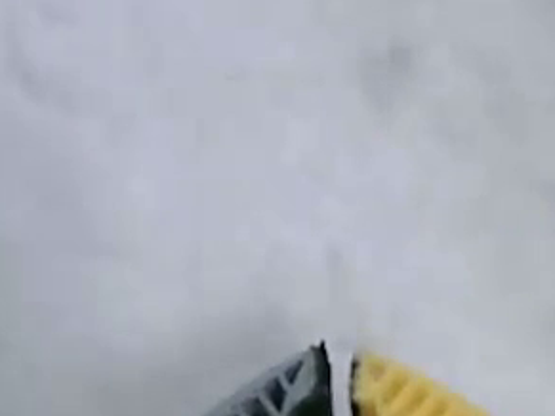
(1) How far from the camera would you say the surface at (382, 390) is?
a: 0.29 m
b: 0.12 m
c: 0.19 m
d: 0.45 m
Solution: b
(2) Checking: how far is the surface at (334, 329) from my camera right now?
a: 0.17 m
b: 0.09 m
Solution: a
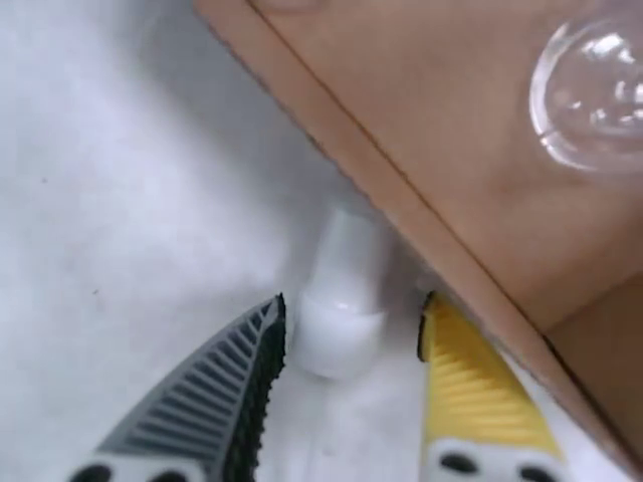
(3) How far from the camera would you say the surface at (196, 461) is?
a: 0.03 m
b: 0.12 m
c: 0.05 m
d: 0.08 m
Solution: d
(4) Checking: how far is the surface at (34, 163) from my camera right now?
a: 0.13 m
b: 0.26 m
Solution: a
